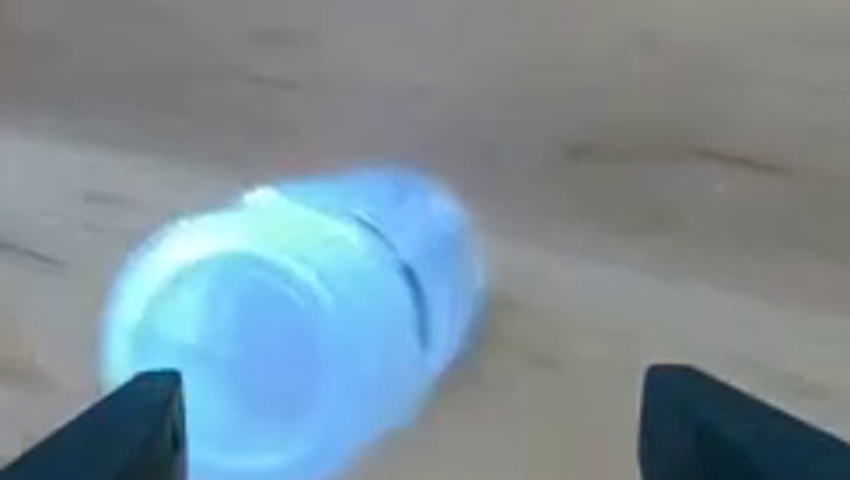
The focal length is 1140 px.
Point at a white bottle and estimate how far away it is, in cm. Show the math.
Pixel: (295, 292)
Edge pixels: (221, 211), (386, 433)
Apparent size = √((386 − 221)² + (433 − 211)²) = 277 px
Real size ≈ 3.0 cm
Depth = focal length × real size / apparent size = 1140 × 3.0 / 277 = 12.3 cm
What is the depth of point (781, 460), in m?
0.083
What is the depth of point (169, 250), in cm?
12.1
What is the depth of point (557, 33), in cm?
16.9
